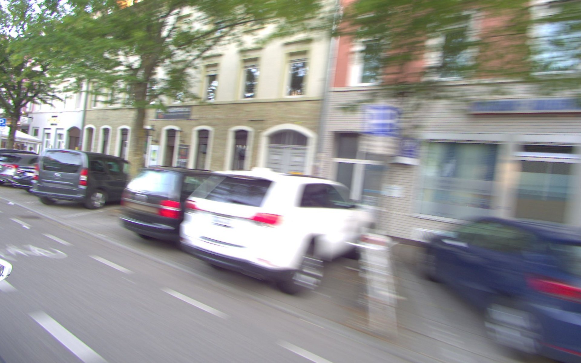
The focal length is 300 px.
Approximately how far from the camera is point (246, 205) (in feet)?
12.8

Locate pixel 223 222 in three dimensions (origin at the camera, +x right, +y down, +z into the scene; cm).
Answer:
(-93, 44, 406)

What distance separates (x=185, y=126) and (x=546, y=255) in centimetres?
1522

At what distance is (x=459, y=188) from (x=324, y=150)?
4.62 metres

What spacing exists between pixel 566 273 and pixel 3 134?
84.7 feet

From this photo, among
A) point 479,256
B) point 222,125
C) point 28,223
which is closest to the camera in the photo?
point 479,256

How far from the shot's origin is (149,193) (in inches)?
228

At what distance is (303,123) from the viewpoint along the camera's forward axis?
38.6ft

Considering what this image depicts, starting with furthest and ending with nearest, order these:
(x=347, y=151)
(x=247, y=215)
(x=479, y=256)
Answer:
(x=347, y=151) → (x=479, y=256) → (x=247, y=215)

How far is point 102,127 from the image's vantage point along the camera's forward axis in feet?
65.3

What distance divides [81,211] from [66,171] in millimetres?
1221

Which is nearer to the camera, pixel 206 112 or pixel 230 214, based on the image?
pixel 230 214

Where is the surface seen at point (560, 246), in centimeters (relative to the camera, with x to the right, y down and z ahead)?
(288, 58, 319)

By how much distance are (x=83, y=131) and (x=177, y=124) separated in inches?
405

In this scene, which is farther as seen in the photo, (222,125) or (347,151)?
(222,125)

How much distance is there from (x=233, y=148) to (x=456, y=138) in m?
9.13

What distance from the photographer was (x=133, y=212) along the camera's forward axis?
5.85m

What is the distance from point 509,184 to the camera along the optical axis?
323 inches

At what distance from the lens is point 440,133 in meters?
9.16

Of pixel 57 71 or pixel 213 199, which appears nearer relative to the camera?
pixel 213 199

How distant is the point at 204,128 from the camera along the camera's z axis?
14757mm

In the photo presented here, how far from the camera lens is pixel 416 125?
505cm

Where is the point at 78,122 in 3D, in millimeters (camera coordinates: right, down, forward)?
(-15486, -4689, 21688)
